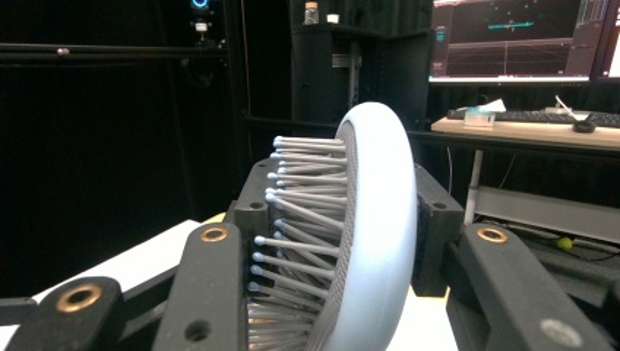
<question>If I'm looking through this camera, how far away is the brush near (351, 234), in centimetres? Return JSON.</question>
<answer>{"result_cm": 7.2}</answer>
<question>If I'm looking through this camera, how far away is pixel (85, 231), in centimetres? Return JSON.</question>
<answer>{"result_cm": 113.7}</answer>
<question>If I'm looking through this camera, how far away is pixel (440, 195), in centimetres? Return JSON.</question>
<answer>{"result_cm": 8.5}</answer>
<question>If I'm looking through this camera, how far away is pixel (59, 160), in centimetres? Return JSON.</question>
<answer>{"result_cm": 103.2}</answer>
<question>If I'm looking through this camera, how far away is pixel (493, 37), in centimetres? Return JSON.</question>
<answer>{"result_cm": 130.9}</answer>
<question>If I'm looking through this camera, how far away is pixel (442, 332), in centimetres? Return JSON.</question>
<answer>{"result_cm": 37.0}</answer>
